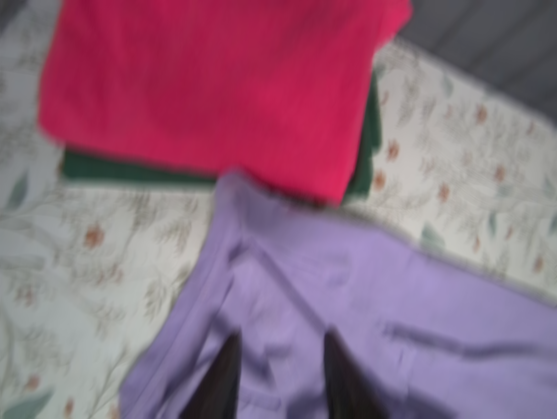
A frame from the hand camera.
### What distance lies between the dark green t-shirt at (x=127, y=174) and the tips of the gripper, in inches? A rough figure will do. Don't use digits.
six inches

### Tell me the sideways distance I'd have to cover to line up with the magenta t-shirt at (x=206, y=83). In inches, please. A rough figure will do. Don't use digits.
two inches left

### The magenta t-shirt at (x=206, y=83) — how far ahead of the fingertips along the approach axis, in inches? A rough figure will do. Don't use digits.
five inches

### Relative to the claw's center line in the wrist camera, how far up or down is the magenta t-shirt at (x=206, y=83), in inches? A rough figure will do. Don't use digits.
three inches up

